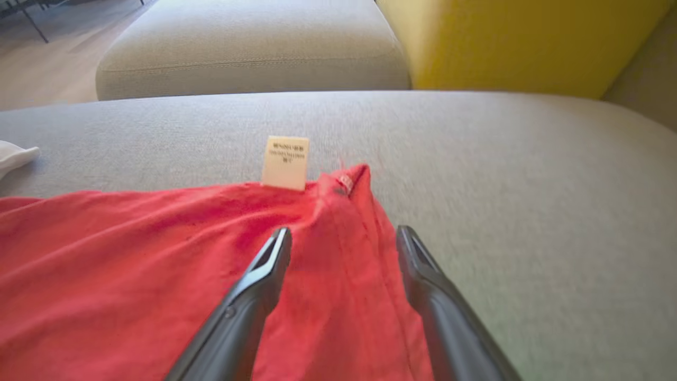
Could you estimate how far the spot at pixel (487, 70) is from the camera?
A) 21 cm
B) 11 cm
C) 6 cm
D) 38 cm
D) 38 cm
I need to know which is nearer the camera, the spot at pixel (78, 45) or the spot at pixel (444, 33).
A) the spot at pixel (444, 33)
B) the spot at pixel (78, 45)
A) the spot at pixel (444, 33)
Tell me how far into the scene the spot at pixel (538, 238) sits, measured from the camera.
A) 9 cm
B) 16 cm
B) 16 cm
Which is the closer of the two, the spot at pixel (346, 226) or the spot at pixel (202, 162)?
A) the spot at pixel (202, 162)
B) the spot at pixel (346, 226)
B) the spot at pixel (346, 226)
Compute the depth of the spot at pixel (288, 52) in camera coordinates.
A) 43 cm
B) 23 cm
A) 43 cm
